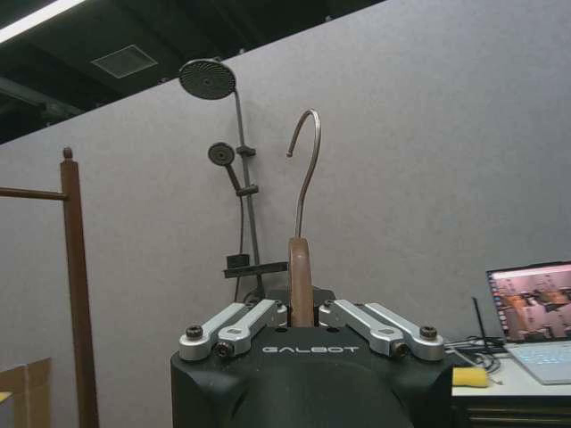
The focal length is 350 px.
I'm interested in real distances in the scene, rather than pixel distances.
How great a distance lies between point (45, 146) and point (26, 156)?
0.190m

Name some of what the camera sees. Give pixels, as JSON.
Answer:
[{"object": "metal hook", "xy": [318, 137]}]

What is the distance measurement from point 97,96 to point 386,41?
189.94 inches

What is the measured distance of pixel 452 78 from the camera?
1389 millimetres

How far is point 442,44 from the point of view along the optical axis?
141.3 centimetres

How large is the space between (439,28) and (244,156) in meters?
0.978

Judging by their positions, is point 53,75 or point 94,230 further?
point 53,75

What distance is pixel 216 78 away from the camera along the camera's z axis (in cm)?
136.6

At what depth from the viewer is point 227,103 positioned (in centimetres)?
174.6

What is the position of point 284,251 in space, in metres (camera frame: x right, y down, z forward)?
(0.012, 0.162, 1.582)

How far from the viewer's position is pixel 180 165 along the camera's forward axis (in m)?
1.824

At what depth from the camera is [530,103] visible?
1288 mm

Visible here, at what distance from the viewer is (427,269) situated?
53.86 inches

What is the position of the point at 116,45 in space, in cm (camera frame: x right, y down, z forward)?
(-184.2, -190.2, 385.8)

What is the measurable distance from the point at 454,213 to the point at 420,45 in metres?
0.713

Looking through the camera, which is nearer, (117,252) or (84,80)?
(117,252)

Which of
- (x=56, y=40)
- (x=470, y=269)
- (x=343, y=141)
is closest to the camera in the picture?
(x=470, y=269)

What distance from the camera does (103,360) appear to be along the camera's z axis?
189.3cm
